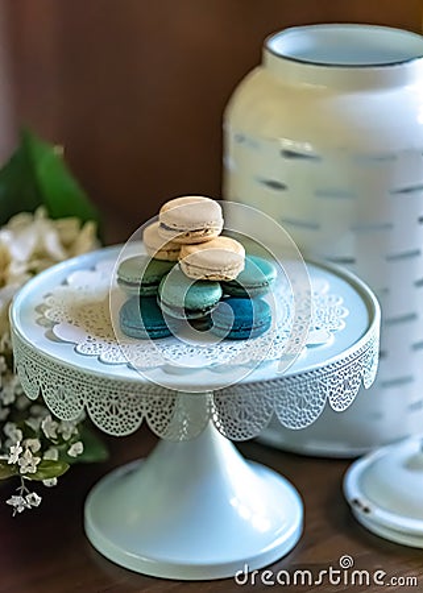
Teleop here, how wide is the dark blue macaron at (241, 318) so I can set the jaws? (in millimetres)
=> 40 millimetres
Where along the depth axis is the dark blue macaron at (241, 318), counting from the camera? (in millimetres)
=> 1191 millimetres
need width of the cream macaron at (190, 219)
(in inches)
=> 1.7 inches
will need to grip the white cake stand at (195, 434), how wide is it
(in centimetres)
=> 24.8 centimetres
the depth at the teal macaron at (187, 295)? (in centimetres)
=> 118.7 centimetres
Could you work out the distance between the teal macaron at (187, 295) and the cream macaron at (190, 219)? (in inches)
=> 2.3 inches
